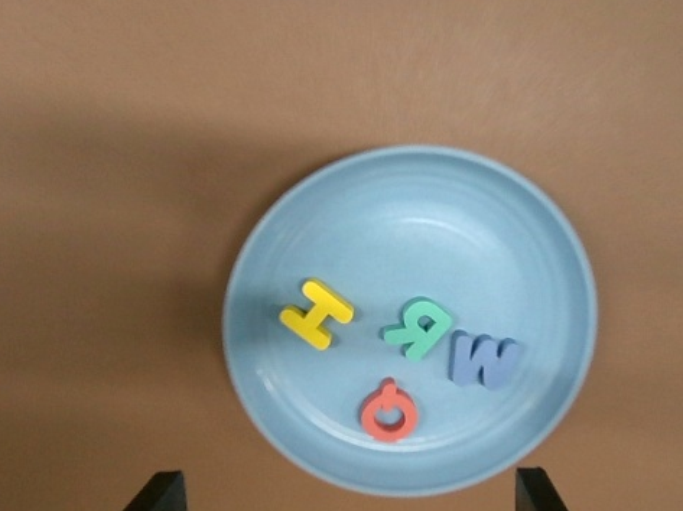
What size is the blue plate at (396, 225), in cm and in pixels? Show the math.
True span ≈ 19.7 cm
Edges: (224, 321), (595, 321)
Span in the image = 595 - 224 = 371 px
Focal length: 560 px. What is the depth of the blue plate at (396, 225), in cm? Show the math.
Depth = focal length × true span / span in the image = 560 × 19.7 / 371 = 29.7 cm
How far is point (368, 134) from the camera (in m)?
0.29
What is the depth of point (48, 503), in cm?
33.1
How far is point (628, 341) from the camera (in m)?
0.33
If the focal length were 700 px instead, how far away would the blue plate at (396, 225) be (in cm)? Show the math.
Depth = focal length × true span / span in the image = 700 × 19.7 / 371 = 37.2 cm
